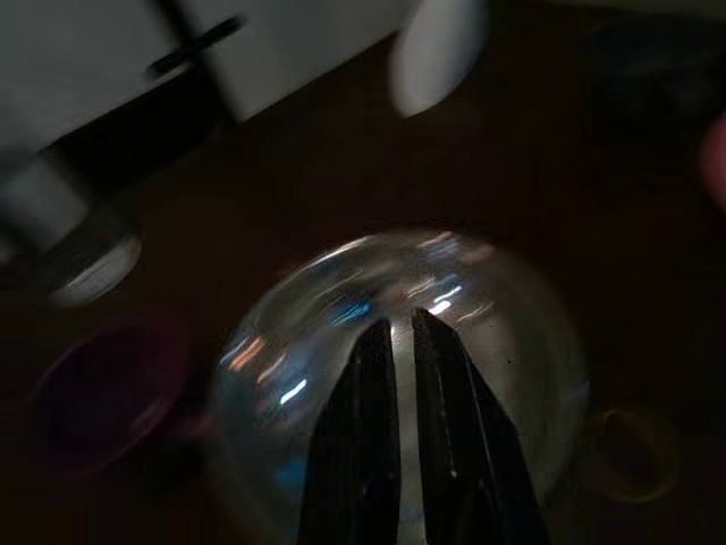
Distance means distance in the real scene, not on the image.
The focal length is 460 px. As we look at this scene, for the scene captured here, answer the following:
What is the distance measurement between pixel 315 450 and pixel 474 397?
0.028m

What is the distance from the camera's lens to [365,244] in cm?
29.1

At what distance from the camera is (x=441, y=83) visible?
45.5cm

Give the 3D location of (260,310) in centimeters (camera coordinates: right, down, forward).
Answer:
(-6.6, 2.4, 29.2)

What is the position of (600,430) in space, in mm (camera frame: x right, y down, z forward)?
(116, 79, 228)

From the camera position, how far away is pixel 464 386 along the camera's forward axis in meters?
0.080

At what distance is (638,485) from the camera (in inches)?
8.40

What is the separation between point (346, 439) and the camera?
0.231 ft

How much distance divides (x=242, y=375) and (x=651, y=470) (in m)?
0.215

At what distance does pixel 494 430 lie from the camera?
0.234 ft

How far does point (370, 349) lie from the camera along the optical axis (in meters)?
0.090

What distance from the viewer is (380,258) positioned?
0.952ft

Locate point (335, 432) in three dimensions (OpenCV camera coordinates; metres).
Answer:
(-0.005, 0.025, 0.073)

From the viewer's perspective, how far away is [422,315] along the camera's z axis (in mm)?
111
